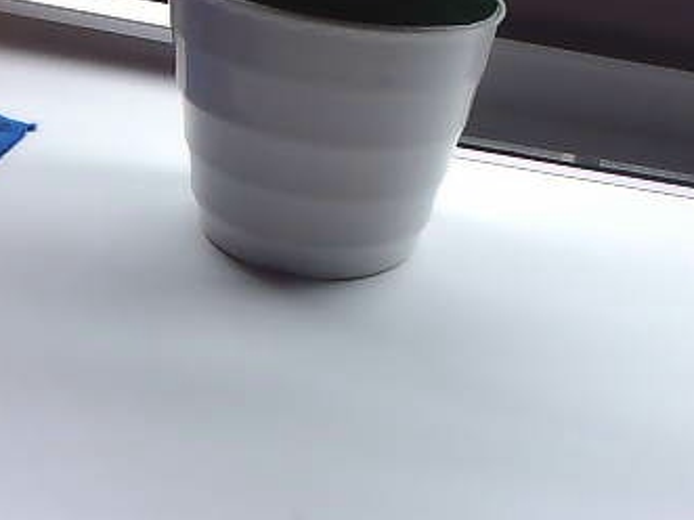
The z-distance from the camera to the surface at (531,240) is 522 millimeters.
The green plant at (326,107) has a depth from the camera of 392 millimeters.
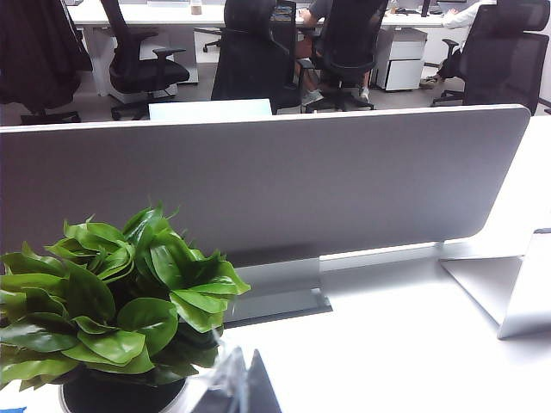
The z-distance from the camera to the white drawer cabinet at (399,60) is 3867 millimeters.
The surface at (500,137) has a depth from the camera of 777 millimeters.
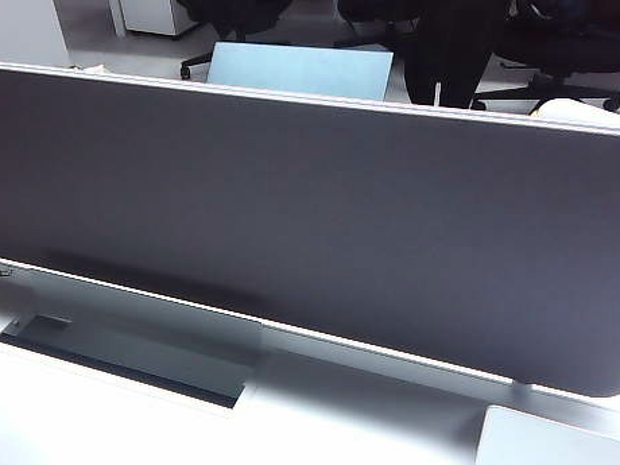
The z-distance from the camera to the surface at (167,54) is 3404 millimeters.
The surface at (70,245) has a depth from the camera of 874 millimeters.
